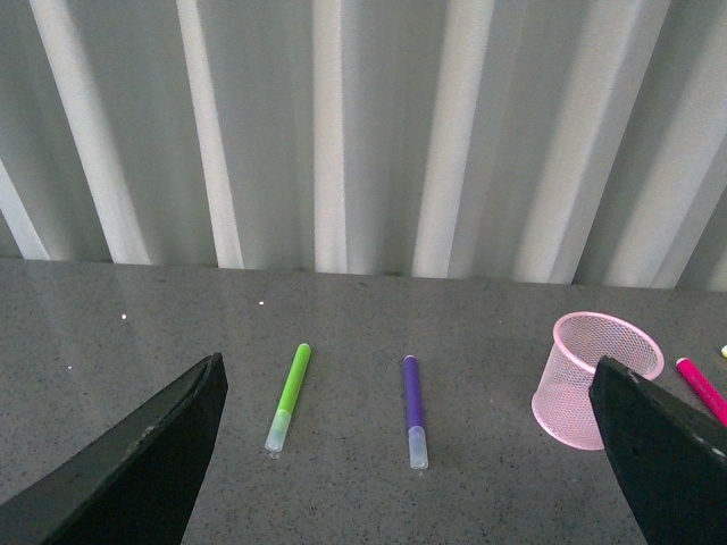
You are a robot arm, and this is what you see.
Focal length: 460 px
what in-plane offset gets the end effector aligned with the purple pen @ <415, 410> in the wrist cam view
Right by 1.7 in / down by 10.2 in

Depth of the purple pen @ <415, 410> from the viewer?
17.3 in

